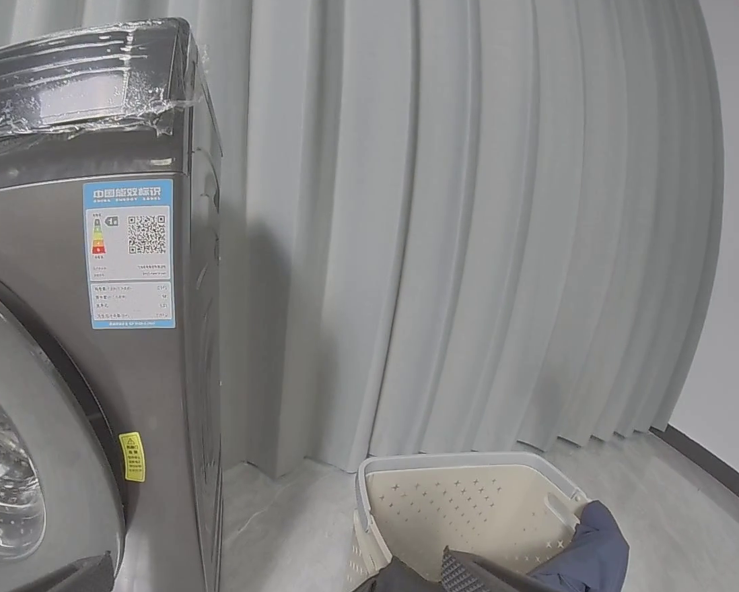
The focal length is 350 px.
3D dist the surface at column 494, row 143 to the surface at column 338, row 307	24.9 inches
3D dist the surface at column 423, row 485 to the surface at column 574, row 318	36.9 inches
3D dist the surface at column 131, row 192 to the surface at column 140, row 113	2.1 inches
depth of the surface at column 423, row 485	21.7 inches
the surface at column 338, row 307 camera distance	36.3 inches
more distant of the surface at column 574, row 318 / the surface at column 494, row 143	The surface at column 574, row 318
